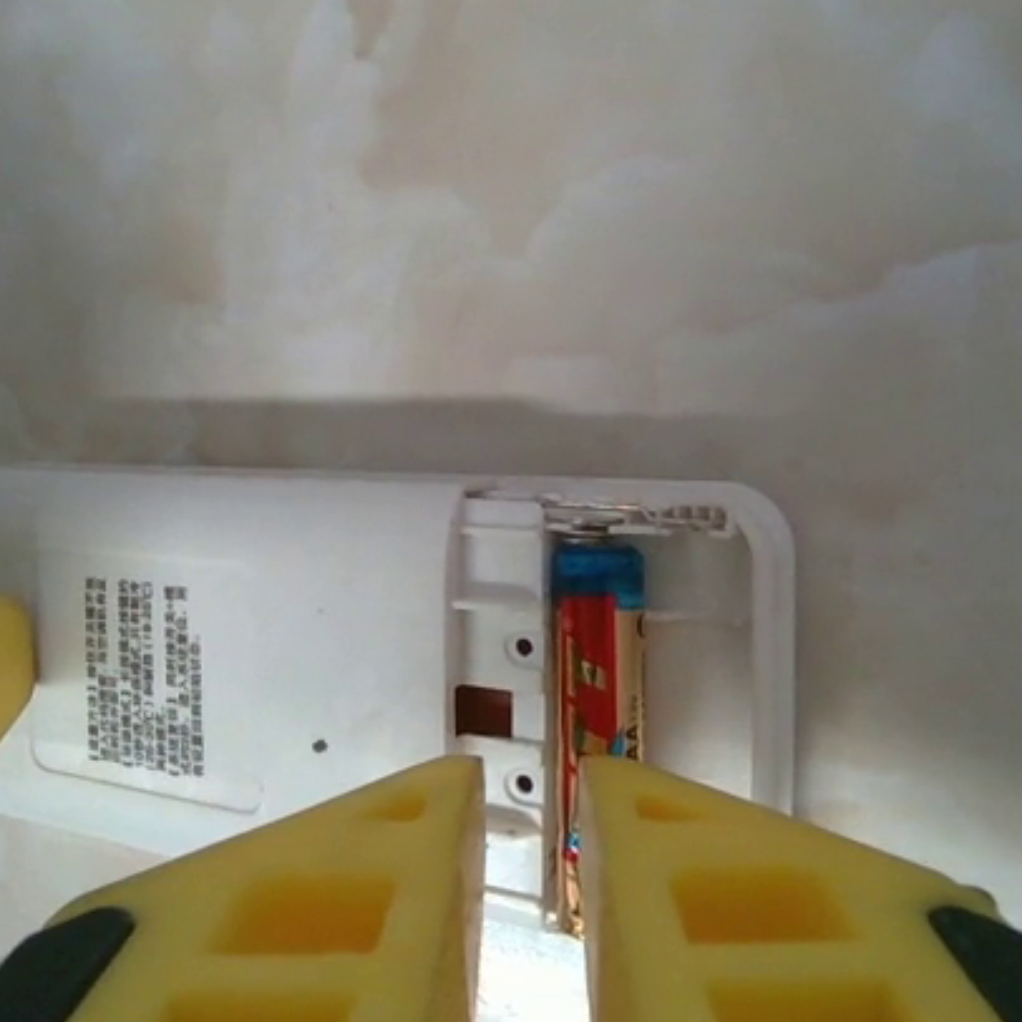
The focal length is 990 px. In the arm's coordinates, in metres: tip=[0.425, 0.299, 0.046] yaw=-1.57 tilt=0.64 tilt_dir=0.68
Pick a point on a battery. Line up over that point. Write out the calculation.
Battery: pixel (595, 708)
Where the gripper would land: (603, 753)
Error right in the picture: about 0.000 m
Error up in the picture: about 0.005 m
Picture right, in the arm's axes = (cos(yaw), sin(yaw)) = (cos(-1.57), sin(-1.57)) = (0.001, -1.000)
Picture up, in the arm's axes = (-sin(yaw), cos(yaw)) = (1.000, 0.001)
Move = error right * picture right + error up * picture up = 0.000 * (0.001, -1.000) + 0.005 * (1.000, 0.001) = (0.005, 0.000) m
New position = tip + move = (0.425, 0.299) + (0.005, 0.000) = (0.430, 0.299) m
Length of the move = sqrt(0.005^2 + 0.000^2) = 0.005 m
Lined up before the move (within 0.02 m)? 0.005 < 0.02, so yes
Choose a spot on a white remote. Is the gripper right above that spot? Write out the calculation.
White remote: pixel (303, 623)
Where the gripper would land: (603, 753)
Error right in the picture: about -0.036 m
Error up in the picture: about 0.013 m
Picture right, in the arm's axes = (cos(yaw), sin(yaw)) = (cos(-1.57), sin(-1.57)) = (0.001, -1.000)
Picture up, in the arm's axes = (-sin(yaw), cos(yaw)) = (1.000, 0.001)
Move = error right * picture right + error up * picture up = -0.036 * (0.001, -1.000) + 0.013 * (1.000, 0.001) = (0.013, 0.036) m
New position = tip + move = (0.425, 0.299) + (0.013, 0.036) = (0.438, 0.335) m
Length of the move = sqrt(0.013^2 + 0.036^2) = 0.038 m
Lined up (within 0.02 m)? 0.038 >= 0.02, so no
